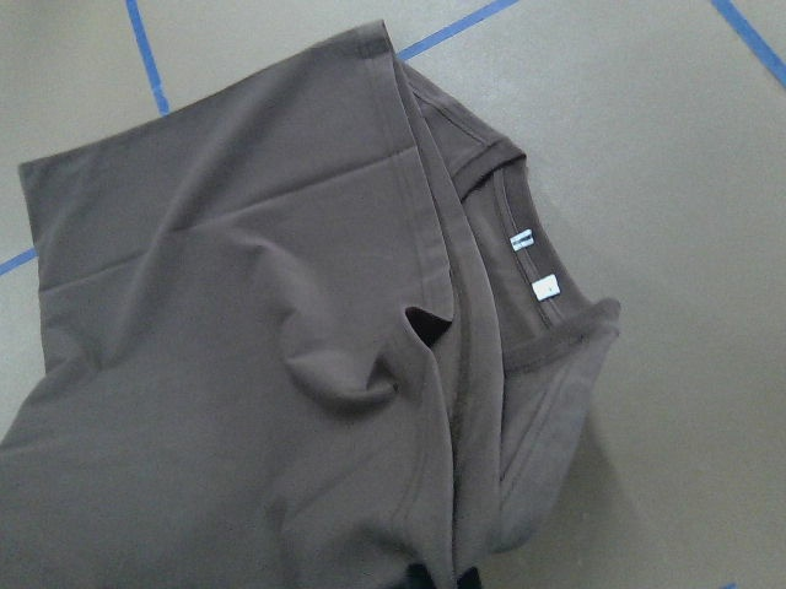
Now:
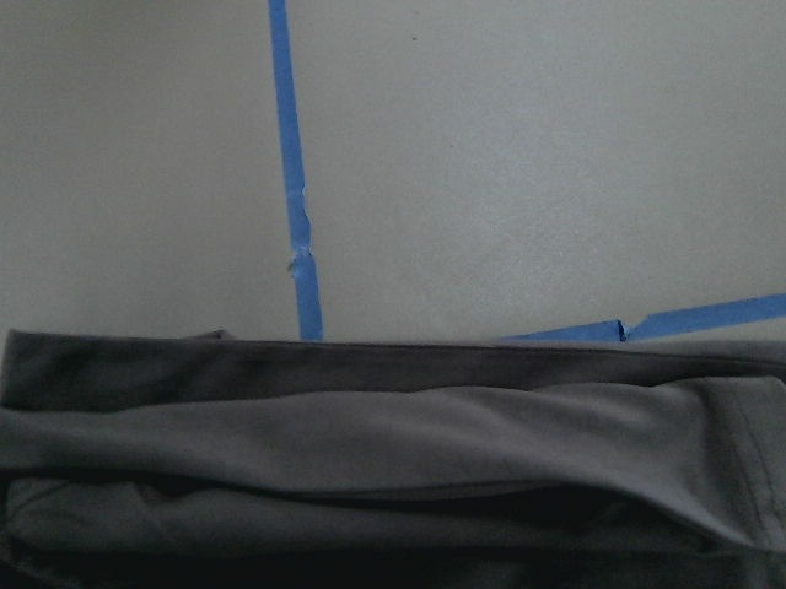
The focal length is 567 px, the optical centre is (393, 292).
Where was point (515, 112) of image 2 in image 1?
out of view
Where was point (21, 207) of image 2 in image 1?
[13, 108]
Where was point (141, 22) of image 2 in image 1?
out of view
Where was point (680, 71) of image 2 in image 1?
out of view
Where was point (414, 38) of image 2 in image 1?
out of view
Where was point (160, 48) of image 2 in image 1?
out of view
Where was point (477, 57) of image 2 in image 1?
out of view
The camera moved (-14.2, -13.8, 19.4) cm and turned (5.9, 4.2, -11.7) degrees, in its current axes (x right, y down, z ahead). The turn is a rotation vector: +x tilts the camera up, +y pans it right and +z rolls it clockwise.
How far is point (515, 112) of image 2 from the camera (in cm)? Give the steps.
Same point in image 1: out of view, so can't triangulate
Estimated depth ≈ 30.0 cm
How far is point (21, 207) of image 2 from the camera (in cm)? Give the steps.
Same point in image 1: (13, 108)
Lens distortion: small
Corrected for the turn = (13, 108) rotated by (-5.9, -4.2, 11.7) degrees = (6, 85)
Disparity in y = 85 - 207 = -122 px
Pixels from centre = 85 - 292 = -207 px
Depth = (focal length × move down - pixels from centre × move ahead) / disparity = (567 × (-13.8) - (-207) × 19.4) / (-122) = (-7824.6 - (-4015.8)) / (-122) = -3808.8 / (-122) = 31.2 cm
